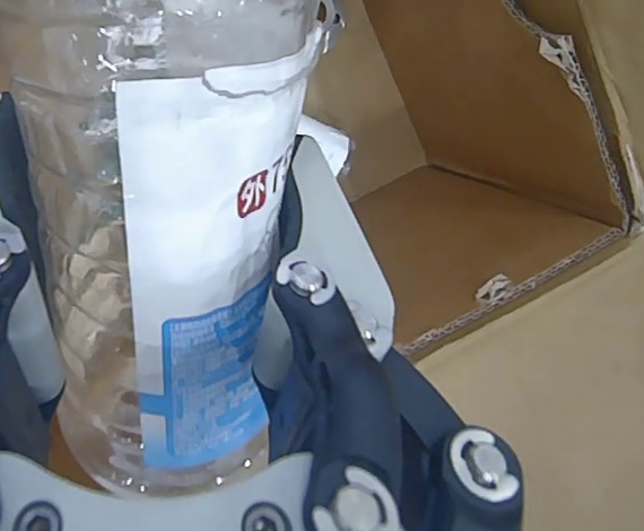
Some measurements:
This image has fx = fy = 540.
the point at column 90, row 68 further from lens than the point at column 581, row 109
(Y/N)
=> N
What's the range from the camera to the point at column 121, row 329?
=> 0.108 meters
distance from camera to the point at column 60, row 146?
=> 0.084 meters
